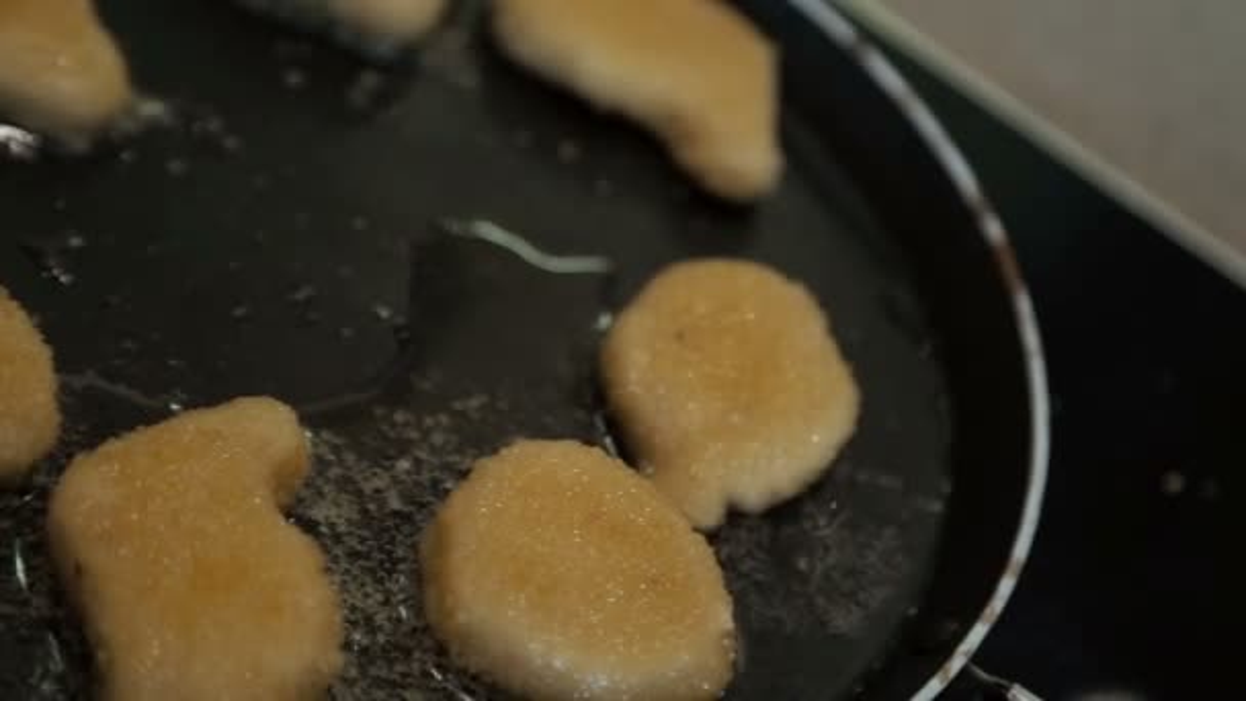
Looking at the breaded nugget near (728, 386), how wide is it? 4.3 centimetres
